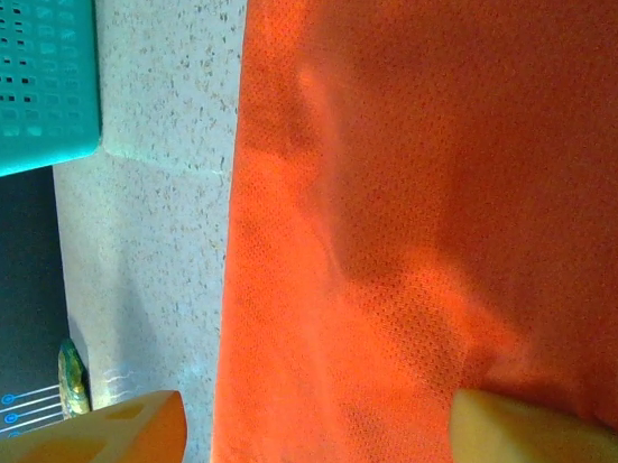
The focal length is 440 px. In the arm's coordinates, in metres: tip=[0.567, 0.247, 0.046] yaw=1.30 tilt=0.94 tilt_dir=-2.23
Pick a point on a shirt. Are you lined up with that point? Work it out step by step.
Shirt: pixel (422, 200)
Where the gripper would land, going straight down: (402, 376)
Offset right in the image ≈ 0.006 m
Offset up in the image ≈ 0.044 m
Image right, in the arm's axes = (cos(yaw), sin(yaw)) = (cos(1.30), sin(1.30)) = (0.267, 0.964)
Image up, in the arm's axes = (-sin(yaw), cos(yaw)) = (-0.964, 0.267)
Move = offset right × image right + offset up × image up = 0.006 × (0.267, 0.964) + 0.044 × (-0.964, 0.267) = (-0.041, 0.018) m
New position = tip + move = (0.567, 0.247) + (-0.041, 0.018) = (0.526, 0.265) m
Length of the move = √((-0.041)² + 0.018²) = 0.045 m
Lined up (within 0.02 m)? 0.045 ≥ 0.02, so no
